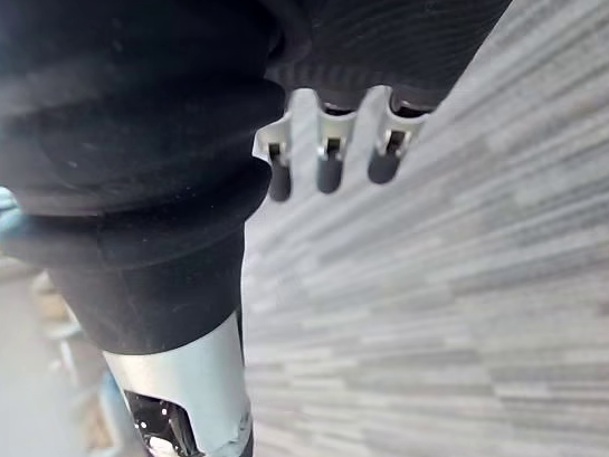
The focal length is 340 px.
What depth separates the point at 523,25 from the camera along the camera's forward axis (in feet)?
1.456

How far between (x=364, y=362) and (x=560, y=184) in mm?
579

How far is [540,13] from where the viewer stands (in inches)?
16.80

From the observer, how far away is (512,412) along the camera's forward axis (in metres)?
0.581

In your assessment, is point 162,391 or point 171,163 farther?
point 162,391

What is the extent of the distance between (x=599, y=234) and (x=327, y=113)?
481 millimetres

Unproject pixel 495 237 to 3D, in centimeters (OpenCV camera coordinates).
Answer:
(29.8, 1.4, 53.5)

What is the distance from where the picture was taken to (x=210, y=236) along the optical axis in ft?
0.206

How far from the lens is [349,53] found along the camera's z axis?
0.274ft

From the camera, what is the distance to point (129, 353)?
0.071m

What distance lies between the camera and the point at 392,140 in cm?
15.4

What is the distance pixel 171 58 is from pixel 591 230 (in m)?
0.555

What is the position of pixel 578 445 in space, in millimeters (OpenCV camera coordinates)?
(416, 330, 513)

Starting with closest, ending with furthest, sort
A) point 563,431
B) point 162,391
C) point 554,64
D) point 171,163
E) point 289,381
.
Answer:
1. point 171,163
2. point 162,391
3. point 554,64
4. point 563,431
5. point 289,381

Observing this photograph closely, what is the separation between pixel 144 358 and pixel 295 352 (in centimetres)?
105.3

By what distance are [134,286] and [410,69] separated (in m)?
0.085

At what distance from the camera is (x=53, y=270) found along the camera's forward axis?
0.198 feet

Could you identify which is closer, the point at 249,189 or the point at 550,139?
the point at 249,189

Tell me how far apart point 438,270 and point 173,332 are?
0.621 meters

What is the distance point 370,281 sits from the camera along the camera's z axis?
29.96 inches

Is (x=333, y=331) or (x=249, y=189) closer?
(x=249, y=189)

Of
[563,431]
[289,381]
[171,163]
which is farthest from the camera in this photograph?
[289,381]

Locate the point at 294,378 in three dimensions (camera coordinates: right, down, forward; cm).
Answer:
(-3.5, 48.3, 109.5)
